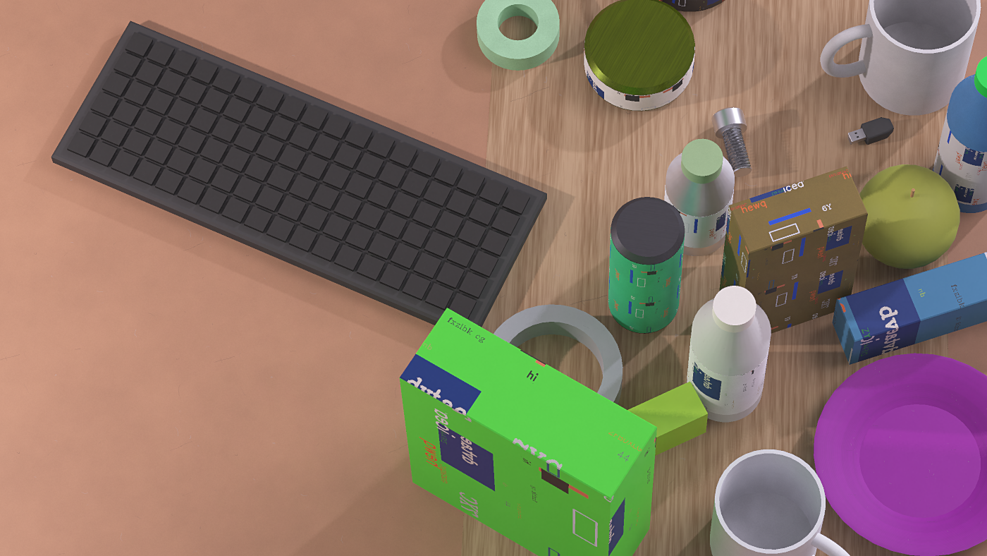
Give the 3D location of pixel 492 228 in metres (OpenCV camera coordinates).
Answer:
(-0.001, -0.037, 2.379)

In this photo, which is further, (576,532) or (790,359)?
(790,359)

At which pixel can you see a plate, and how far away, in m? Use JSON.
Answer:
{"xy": [908, 454], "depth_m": 2.309}

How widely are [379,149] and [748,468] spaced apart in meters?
0.389

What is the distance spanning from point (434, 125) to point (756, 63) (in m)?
0.255

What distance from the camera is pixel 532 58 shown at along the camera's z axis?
2434 mm

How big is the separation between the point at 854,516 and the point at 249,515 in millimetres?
440

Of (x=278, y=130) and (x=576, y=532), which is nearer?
(x=576, y=532)

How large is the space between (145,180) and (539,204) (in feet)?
0.985

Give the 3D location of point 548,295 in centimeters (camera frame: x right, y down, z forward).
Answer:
(4.2, 1.3, 237.1)

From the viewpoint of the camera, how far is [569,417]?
83.09 inches

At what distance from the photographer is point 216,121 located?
7.941ft

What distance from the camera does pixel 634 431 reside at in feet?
6.908

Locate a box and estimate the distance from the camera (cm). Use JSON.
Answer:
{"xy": [796, 247], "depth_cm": 221.9}

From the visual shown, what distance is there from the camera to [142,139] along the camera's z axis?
2.412m

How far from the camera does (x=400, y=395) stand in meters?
2.341

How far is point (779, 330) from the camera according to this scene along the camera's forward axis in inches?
92.67

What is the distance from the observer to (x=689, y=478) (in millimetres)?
2309
